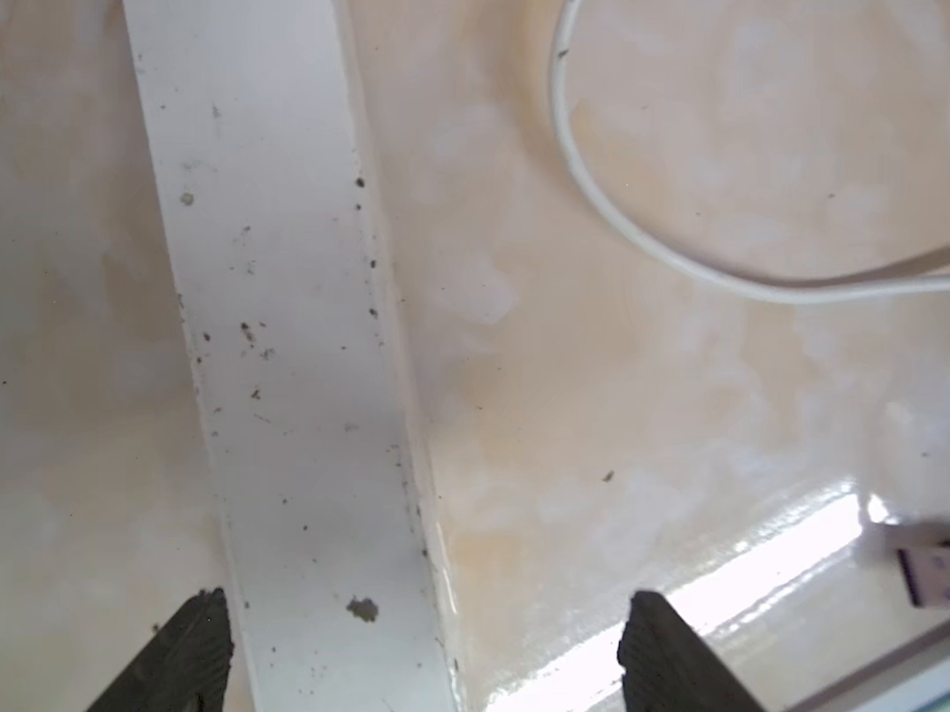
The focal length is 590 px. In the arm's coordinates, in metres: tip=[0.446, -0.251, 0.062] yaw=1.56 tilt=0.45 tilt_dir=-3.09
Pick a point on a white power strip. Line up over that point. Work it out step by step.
White power strip: pixel (267, 201)
Spot straight below the gripper: (421, 552)
Gap right in the picture ~ -0.031 m
Gap up in the picture ~ 0.068 m
Picture right, in the arm's axes = (cos(yaw), sin(yaw)) = (cos(1.56), sin(1.56)) = (0.011, 1.000)
Picture up, in the arm's axes = (-sin(yaw), cos(yaw)) = (-1.000, 0.011)
Move = gap right * picture right + gap up * picture up = -0.031 * (0.011, 1.000) + 0.068 * (-1.000, 0.011) = (-0.068, -0.030) m
Goal = tip + move = (0.446, -0.251) + (-0.068, -0.030) = (0.378, -0.281) m
Distance to move = sqrt((-0.068)**2 + (-0.030)**2) = 0.074 m
Already lined up (within 0.02 m)? 0.074 >= 0.02, so no
